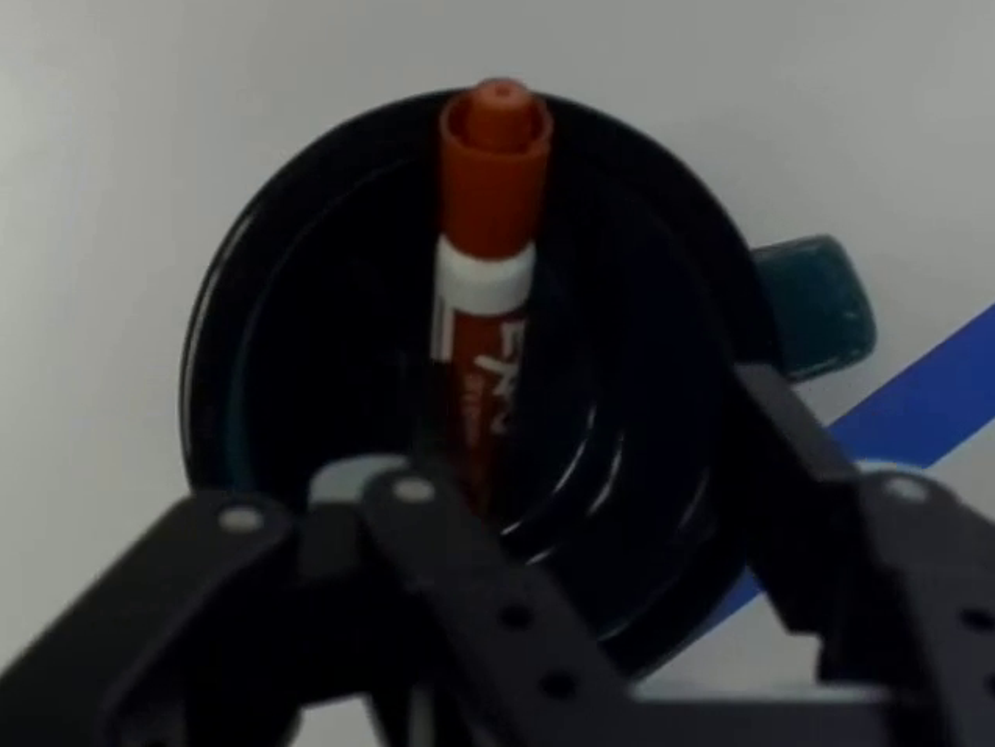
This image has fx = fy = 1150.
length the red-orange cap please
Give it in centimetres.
3.1

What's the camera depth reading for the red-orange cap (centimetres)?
17.8

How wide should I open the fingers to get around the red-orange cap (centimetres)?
1.7

